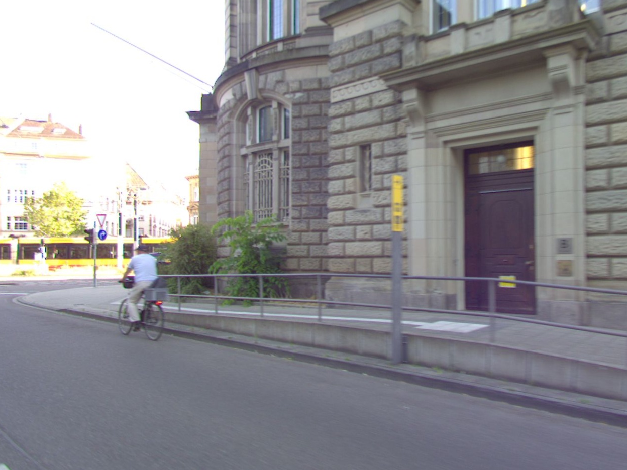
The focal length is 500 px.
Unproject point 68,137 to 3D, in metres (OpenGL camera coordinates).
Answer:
(-33.05, 12.84, -72.52)

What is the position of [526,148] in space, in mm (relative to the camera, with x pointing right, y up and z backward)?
(4032, 1595, -9153)

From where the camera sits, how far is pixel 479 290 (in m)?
9.62

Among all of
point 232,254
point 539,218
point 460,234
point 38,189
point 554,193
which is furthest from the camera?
point 38,189

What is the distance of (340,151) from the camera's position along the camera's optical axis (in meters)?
11.2

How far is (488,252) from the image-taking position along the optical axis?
9.51 m

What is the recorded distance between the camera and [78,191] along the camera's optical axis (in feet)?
233

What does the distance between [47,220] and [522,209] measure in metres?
63.1

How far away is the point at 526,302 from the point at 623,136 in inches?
129

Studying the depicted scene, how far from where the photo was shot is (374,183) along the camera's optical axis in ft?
37.0

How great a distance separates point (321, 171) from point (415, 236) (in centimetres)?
467

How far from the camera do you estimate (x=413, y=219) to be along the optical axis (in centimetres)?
976

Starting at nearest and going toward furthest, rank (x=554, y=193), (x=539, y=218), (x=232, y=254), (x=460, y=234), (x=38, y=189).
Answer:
(x=554, y=193), (x=539, y=218), (x=460, y=234), (x=232, y=254), (x=38, y=189)

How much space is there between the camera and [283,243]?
47.3ft

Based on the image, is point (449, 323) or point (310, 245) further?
point (310, 245)

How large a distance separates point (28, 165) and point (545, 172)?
7407 cm

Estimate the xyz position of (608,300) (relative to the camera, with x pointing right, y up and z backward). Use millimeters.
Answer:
(4605, -996, -7373)

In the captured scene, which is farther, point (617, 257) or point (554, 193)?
point (554, 193)

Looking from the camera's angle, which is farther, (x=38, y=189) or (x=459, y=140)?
(x=38, y=189)

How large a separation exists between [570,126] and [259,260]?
844 centimetres

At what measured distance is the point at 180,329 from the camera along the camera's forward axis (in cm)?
1018

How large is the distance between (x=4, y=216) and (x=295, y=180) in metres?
67.1

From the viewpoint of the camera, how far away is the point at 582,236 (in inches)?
298
